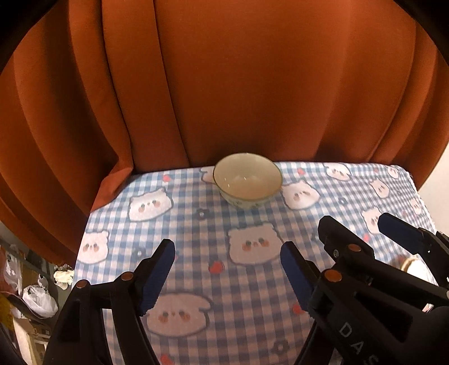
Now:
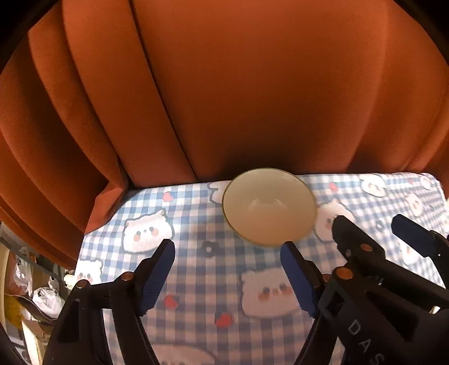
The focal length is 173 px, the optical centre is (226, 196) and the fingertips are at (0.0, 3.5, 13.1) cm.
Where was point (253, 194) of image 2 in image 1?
[237, 170]
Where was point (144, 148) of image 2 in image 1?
[153, 136]
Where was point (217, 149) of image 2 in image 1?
[208, 139]
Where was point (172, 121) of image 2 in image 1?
[175, 112]
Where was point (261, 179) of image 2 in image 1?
[242, 160]
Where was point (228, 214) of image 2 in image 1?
[218, 183]
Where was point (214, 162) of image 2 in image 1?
[205, 149]
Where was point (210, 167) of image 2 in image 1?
[201, 153]
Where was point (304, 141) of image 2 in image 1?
[275, 133]
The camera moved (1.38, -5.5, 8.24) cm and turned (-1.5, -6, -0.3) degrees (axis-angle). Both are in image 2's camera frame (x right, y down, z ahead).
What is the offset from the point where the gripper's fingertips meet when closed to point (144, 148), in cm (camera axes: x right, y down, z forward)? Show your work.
In image 1: (153, 136)
Lens distortion: noticeable, but triangulation still works here
Corrected for the turn = (153, 136) rotated by (1.5, 6, 0.3) degrees = (173, 133)
Parallax in x = 173 - 144 = 29 px
Pixels from centre = 173 - 226 = -53 px
Depth = (focal length * move right - pixels from centre * move ahead) / parallax = (173 * 1.38 - (-53) * 8.24) / 29 = (238.74 - (-436.72)) / 29 = 675.46 / 29 = 23.3 cm
Right of the camera ~ -12.2 cm
Down from the camera ~ -7.1 cm
From the fingertips = (right, down, depth) - fingertips = (-12.2, -7.1, 23.3) - (0.0, 3.5, 13.1) = (-12.2, -10.6, 10.2) cm
Between the fingers? no
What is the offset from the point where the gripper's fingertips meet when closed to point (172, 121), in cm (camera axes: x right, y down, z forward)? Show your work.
In image 1: (175, 112)
Lens distortion: noticeable, but triangulation still works here
Corrected for the turn = (175, 112) rotated by (1.5, 6, 0.3) degrees = (194, 108)
Parallax in x = 194 - 172 = 22 px
Pixels from centre = 194 - 226 = -32 px
Depth = (focal length * move right - pixels from centre * move ahead) / parallax = (173 * 1.38 - (-32) * 8.24) / 22 = (238.74 - (-263.68)) / 22 = 502.42 / 22 = 22.8 cm
Right of the camera ~ -7.9 cm
Down from the camera ~ -10.9 cm
From the fingertips = (right, down, depth) - fingertips = (-7.9, -10.9, 22.8) - (0.0, 3.5, 13.1) = (-7.9, -14.4, 9.7) cm
Between the fingers? no
